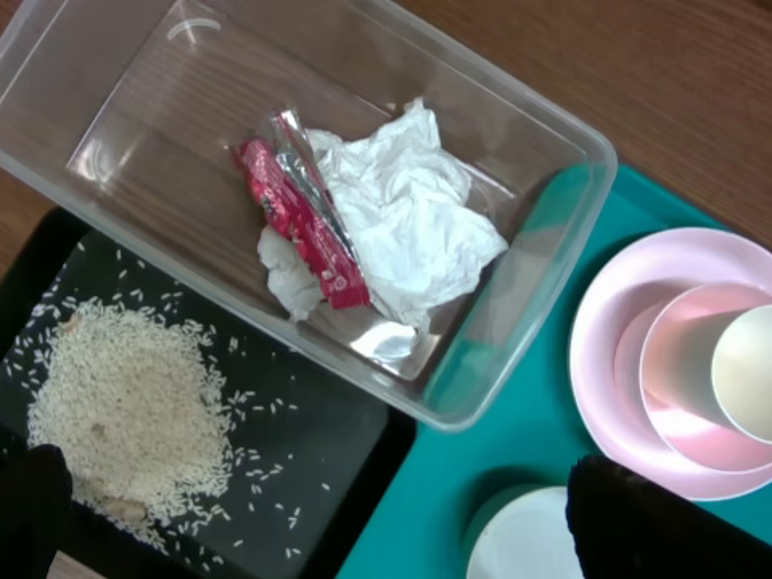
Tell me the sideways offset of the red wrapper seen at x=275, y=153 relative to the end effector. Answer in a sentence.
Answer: The left/right displacement of the red wrapper relative to the tool tip is 0.03 m left.
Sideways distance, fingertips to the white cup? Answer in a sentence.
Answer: The side-to-side move that centers the gripper on the white cup is 0.23 m right.
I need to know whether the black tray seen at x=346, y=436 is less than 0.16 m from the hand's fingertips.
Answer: No.
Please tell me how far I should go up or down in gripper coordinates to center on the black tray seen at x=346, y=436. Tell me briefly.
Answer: Move the gripper 0.18 m down.
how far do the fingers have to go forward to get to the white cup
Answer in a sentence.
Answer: The forward offset of the white cup from the gripper's fingertips along the tool axis is 0.17 m.
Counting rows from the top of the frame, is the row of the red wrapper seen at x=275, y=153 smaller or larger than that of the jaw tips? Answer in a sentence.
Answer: The row number is smaller for the red wrapper seen at x=275, y=153.
